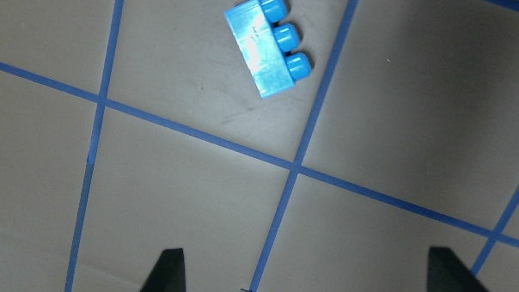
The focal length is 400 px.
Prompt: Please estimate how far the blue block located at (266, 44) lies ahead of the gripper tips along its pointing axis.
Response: 247 mm

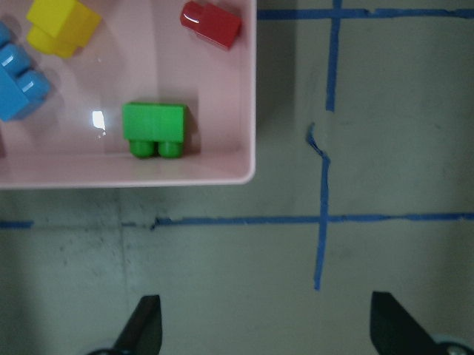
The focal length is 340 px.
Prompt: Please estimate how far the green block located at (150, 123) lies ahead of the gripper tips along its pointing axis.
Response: 215 mm

